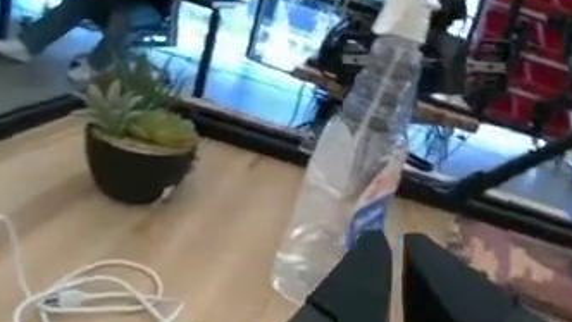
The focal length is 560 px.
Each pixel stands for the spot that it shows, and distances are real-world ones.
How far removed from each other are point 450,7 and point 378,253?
551 millimetres

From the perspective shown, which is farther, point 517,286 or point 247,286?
point 517,286

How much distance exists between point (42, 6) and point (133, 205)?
384.8 centimetres

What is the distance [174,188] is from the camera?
56.5 centimetres

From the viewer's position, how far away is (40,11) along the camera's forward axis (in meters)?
3.923

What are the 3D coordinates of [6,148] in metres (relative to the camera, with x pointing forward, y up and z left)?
(0.587, 0.012, 0.276)

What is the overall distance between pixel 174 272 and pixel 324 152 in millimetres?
150

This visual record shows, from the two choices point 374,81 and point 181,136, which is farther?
point 181,136

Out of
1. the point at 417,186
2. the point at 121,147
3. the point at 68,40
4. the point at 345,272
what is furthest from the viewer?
the point at 68,40

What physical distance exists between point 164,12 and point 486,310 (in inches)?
149.36

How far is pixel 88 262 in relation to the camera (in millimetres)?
433

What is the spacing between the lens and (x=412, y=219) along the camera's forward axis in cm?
64.9

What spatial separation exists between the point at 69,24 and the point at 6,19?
20.62 inches

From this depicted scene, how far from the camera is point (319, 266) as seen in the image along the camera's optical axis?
0.430 meters

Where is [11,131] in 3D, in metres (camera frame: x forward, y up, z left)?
(0.618, 0.030, 0.285)

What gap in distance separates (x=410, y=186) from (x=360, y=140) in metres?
0.341

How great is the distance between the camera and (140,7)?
11.833ft

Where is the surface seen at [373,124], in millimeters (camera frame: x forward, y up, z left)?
(420, 27, -67)

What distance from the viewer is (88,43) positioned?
4.168m

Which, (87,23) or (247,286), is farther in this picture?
(87,23)

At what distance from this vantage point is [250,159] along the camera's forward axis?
72.2cm

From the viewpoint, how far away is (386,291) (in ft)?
0.260

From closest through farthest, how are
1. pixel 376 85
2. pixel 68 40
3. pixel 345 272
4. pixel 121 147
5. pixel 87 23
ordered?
pixel 345 272, pixel 376 85, pixel 121 147, pixel 87 23, pixel 68 40
